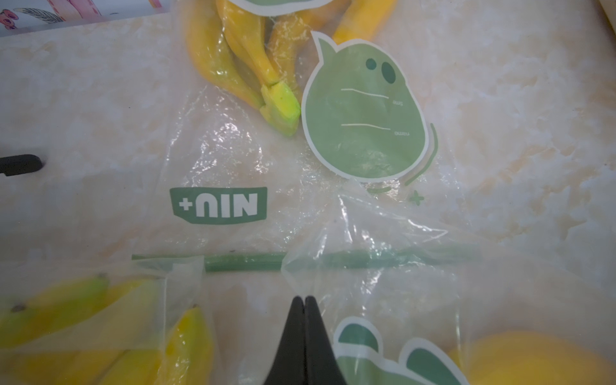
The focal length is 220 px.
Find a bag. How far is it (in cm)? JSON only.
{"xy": [257, 163], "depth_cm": 19.0}
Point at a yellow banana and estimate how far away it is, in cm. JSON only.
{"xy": [364, 18], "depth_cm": 18.2}
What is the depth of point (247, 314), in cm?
16.0
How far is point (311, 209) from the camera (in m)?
0.179
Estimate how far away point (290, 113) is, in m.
0.161
